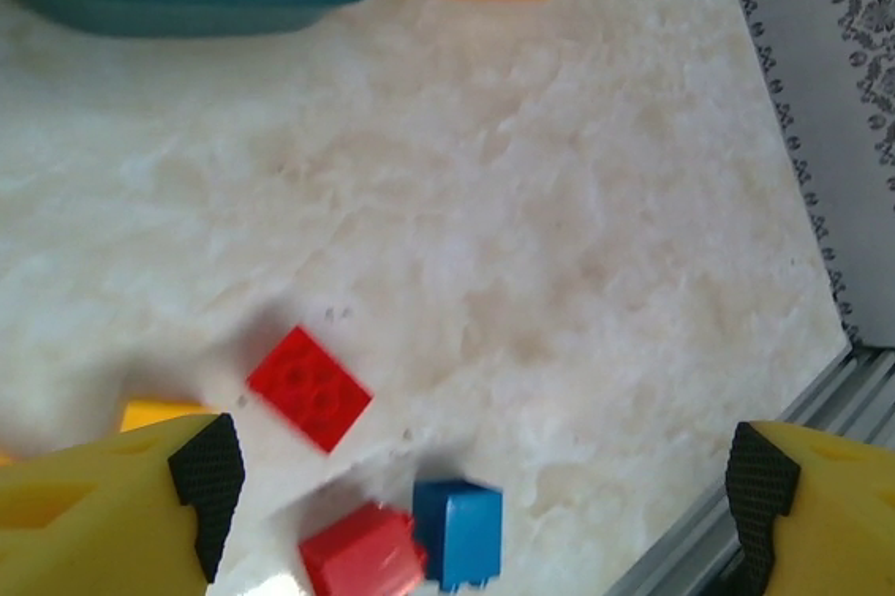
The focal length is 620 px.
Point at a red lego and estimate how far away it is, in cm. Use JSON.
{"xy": [298, 378], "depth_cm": 25.7}
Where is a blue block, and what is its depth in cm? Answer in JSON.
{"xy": [456, 513], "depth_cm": 27.9}
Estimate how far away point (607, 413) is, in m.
0.382
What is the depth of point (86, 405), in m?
0.233
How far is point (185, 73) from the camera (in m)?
0.271
